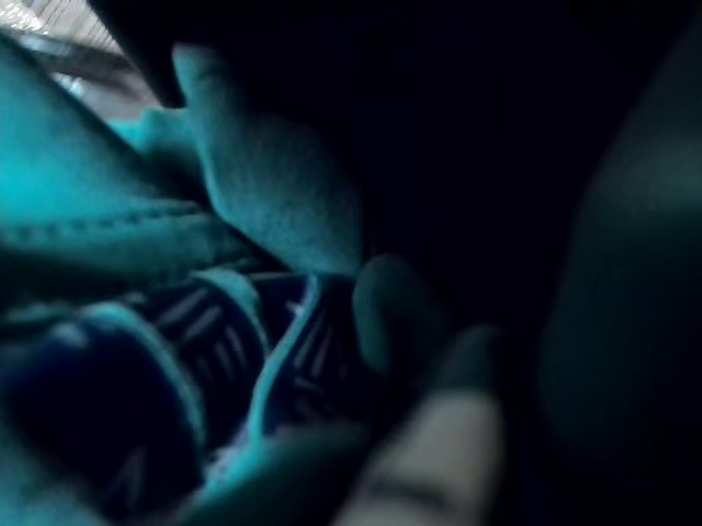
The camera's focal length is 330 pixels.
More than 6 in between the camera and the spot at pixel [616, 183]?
no
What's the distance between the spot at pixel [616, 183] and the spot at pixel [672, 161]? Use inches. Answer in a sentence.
That's roughly 0.4 in.
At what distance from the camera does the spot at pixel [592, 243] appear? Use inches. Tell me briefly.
Approximately 2.9 in.
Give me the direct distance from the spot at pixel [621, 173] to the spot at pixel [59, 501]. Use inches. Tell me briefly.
About 6.5 in, straight-line.
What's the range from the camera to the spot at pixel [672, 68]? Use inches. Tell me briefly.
Maybe 2.5 in.
